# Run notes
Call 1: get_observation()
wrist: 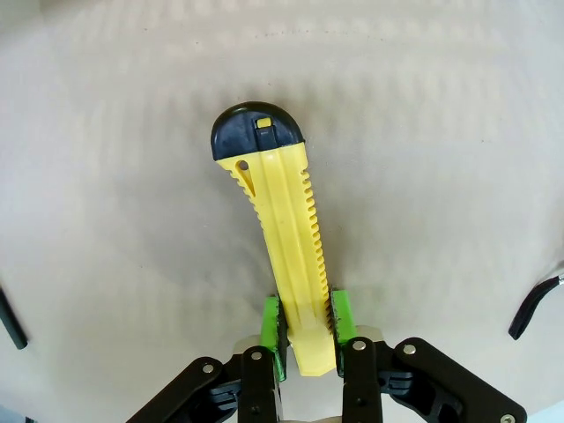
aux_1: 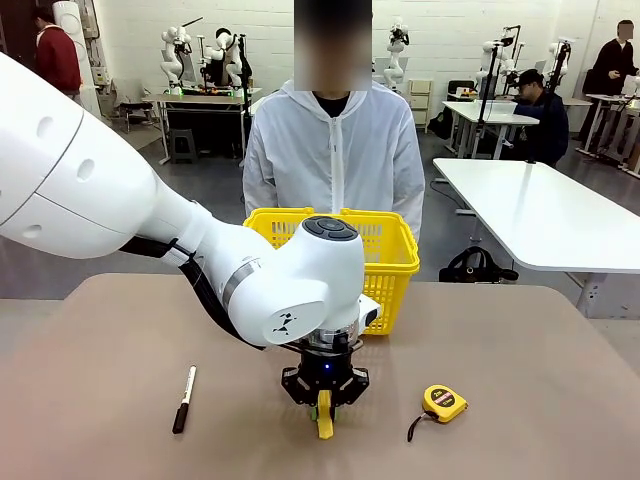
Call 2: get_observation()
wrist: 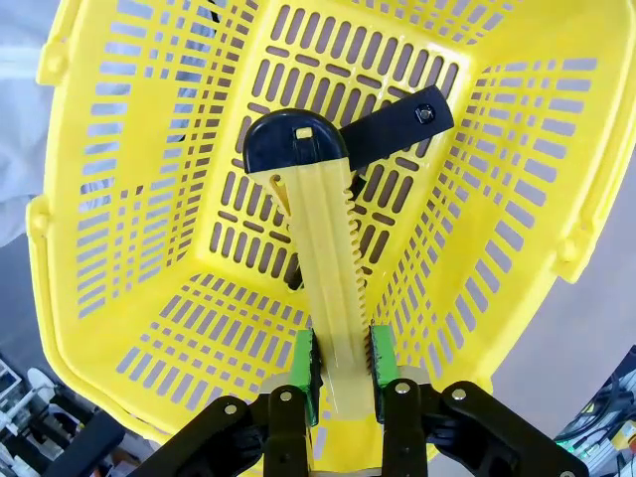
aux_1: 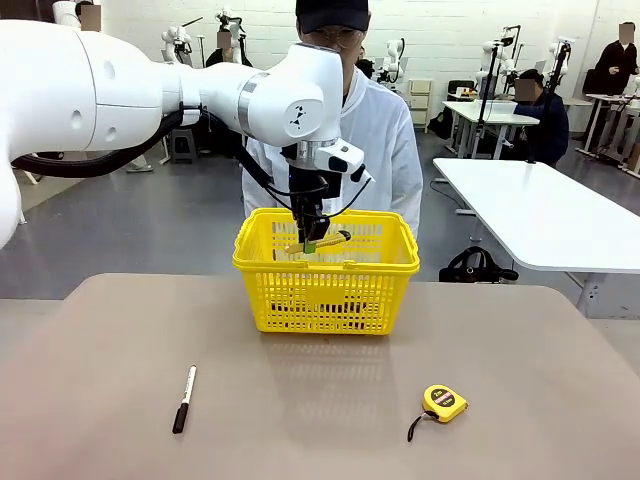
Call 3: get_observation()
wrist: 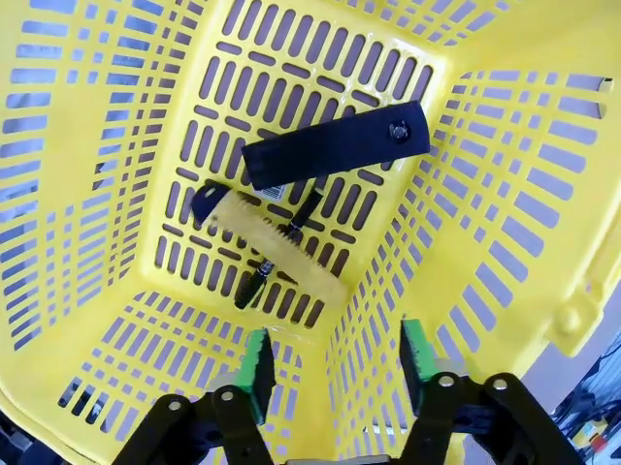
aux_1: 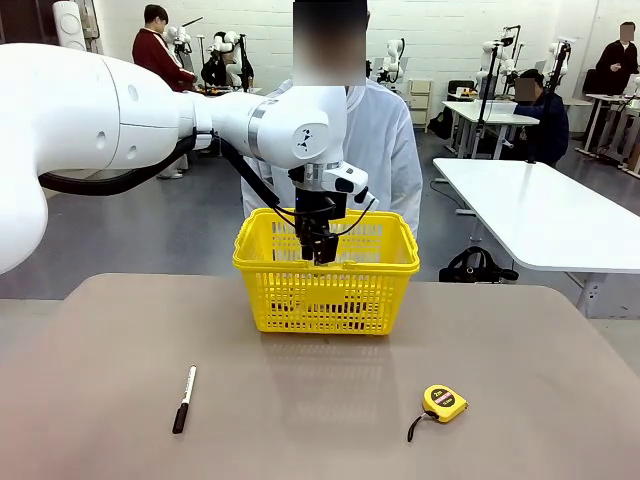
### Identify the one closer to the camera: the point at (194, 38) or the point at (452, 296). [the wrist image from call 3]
The point at (452, 296)

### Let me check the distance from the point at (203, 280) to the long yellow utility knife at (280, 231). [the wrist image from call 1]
About 0.053 m

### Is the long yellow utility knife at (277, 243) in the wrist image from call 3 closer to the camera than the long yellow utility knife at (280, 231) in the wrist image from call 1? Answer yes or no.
No

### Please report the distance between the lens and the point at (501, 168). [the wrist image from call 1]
About 0.133 m

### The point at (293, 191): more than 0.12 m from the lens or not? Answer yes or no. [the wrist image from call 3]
Yes

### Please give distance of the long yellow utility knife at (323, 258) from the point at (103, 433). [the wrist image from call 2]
About 2.246 m

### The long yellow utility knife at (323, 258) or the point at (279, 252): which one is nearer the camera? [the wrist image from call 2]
The long yellow utility knife at (323, 258)

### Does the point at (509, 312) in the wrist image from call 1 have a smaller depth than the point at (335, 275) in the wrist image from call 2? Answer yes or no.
No

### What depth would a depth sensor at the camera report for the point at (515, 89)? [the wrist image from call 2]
About 0.188 m

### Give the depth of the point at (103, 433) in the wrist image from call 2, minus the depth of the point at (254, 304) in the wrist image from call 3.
1.314 m

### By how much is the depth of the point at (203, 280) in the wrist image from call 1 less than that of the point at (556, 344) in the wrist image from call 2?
0.188 m

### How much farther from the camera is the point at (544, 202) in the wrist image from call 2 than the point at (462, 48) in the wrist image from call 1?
0.023 m

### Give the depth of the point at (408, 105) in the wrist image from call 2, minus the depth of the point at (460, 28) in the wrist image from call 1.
0.116 m

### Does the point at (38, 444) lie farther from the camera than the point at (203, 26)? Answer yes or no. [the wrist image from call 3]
Yes

